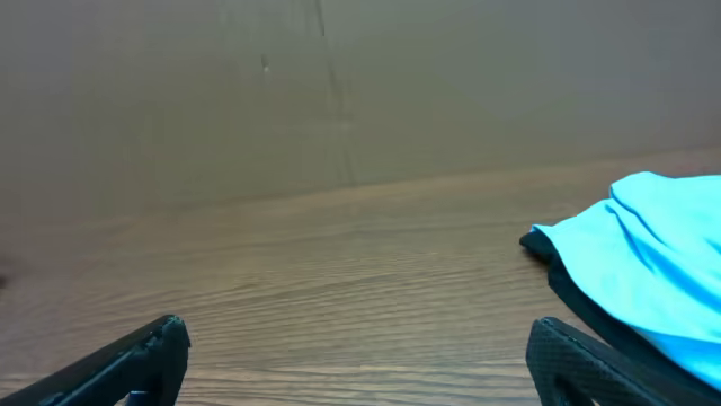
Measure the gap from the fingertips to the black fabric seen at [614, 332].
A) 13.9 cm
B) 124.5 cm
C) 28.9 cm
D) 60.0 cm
C)

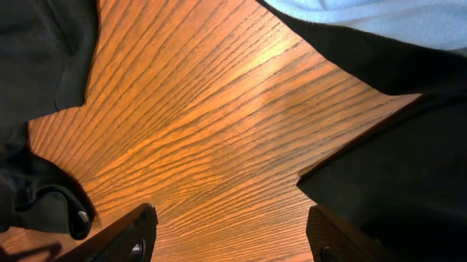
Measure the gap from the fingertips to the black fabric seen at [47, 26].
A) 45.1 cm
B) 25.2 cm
B)

